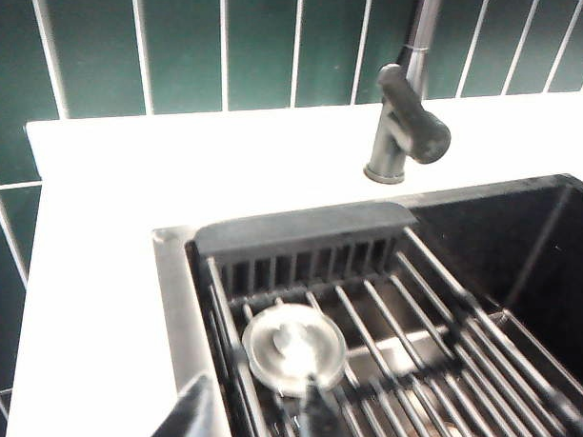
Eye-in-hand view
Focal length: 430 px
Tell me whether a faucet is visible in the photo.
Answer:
Yes, a faucet is visible.
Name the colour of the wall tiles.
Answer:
Dark green
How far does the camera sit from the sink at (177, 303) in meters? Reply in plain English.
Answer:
The camera sees the sink at (177, 303) at a depth of 0.307 m.
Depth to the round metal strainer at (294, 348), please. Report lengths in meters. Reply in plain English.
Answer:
From where the picture was taken, the round metal strainer at (294, 348) is about 0.349 m away.
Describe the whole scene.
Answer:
A dark sink is set into a white countertop, with a faucet behind it and a dark green tiled wall beyond. A rack of metal bars lies across part of the sink, and a round, shiny metal object rests on it. Blurry gripper tips show at the bottom edge.
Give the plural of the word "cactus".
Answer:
Cacti or cactuses
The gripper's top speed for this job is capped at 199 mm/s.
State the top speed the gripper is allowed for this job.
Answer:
The gripper's top speed is capped at 199 mm/s.
